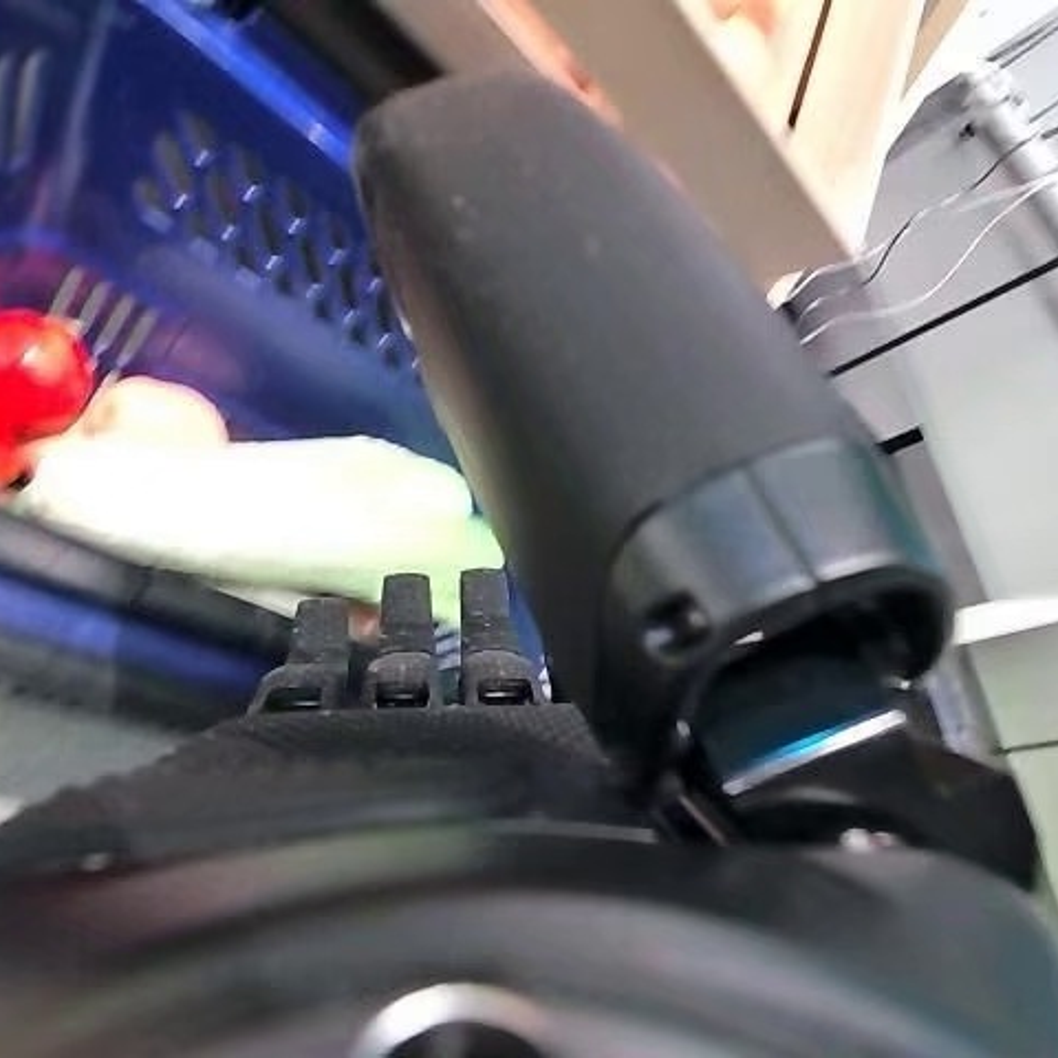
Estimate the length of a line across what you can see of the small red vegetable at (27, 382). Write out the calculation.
Physical size ~ 7.5 cm
Endpoints: (10, 311), (41, 435)
Size in the image = sqrt((41 - 10)**2 + (435 - 311)**2) = 128 px
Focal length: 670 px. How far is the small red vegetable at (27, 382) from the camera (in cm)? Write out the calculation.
Distance from the camera = focal length * physical size / size in the image = 670 * 7.5 / 128 = 39.3 cm
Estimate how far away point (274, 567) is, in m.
0.45
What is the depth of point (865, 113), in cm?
38.2
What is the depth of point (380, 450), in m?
0.52
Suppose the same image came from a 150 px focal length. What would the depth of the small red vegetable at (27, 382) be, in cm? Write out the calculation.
Distance from the camera = focal length * physical size / size in the image = 150 * 7.5 / 128 = 8.8 cm
